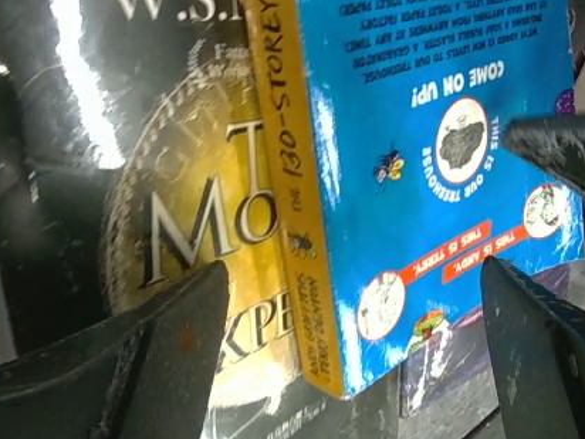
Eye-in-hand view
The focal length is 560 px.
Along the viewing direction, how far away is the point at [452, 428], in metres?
0.328 metres.
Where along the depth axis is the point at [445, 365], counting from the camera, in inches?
10.5 inches.
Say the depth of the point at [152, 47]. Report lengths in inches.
5.0 inches.
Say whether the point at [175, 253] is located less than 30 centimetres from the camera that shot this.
Yes.
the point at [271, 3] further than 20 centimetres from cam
No.
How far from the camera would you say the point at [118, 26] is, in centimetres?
12.2 centimetres.
